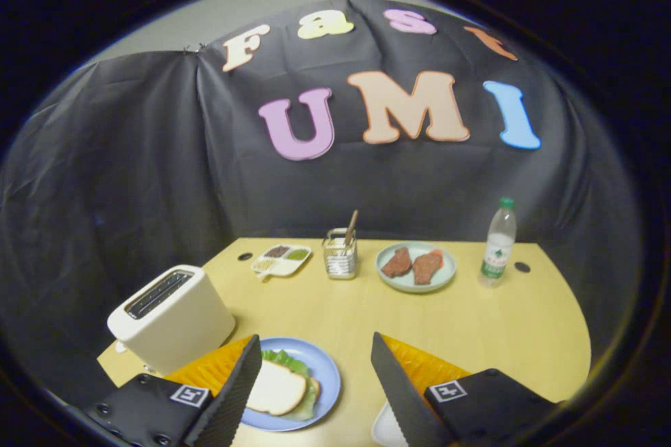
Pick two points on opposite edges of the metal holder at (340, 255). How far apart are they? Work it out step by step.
Actual span ≈ 8.5 cm
Edge pixels: (322, 255), (356, 252)
Span in the image = sqrt((356 - 322)^2 + (255 - 252)^2) = 34 px
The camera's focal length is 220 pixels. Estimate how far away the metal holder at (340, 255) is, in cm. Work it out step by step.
Depth = focal length * actual span / span in the image = 220 * 8.5 / 34 = 55.0 cm
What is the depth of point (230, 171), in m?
0.917
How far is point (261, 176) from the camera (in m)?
0.884
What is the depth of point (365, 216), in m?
0.817
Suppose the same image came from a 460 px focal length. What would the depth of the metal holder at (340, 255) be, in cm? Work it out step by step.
Depth = focal length * actual span / span in the image = 460 * 8.5 / 34 = 115.0 cm
